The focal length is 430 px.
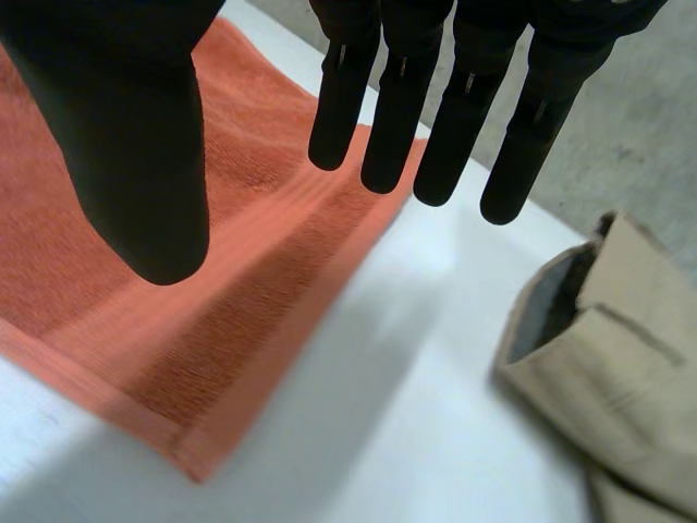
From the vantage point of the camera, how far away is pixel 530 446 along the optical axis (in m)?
0.211

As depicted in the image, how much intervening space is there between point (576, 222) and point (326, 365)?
1.607 feet

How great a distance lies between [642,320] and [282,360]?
0.188 m

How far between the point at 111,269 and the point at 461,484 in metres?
0.171

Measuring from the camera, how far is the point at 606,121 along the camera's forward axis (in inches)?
19.73

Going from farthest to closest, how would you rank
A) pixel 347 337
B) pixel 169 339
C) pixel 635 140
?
pixel 635 140
pixel 347 337
pixel 169 339

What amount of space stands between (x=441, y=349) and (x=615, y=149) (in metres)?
0.423

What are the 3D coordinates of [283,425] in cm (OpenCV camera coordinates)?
(-2.3, 6.4, 16.2)

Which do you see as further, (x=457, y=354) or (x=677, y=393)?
(x=457, y=354)

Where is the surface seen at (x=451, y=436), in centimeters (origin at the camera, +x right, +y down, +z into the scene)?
(4.8, 8.1, 19.4)

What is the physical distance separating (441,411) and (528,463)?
0.161ft

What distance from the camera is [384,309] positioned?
9.38 inches

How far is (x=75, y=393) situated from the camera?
138 millimetres

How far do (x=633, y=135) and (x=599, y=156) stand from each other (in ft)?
0.130

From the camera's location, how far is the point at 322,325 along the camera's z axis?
20.9 cm

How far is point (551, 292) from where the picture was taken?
320 millimetres

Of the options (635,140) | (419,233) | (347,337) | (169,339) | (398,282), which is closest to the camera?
(169,339)

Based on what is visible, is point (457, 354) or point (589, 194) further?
point (589, 194)

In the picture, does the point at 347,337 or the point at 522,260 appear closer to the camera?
the point at 347,337

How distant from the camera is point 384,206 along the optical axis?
320 mm

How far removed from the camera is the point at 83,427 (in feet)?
0.435

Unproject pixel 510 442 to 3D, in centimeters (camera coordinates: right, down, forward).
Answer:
(8.0, 9.0, 20.7)

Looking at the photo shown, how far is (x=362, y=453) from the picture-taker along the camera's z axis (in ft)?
0.551
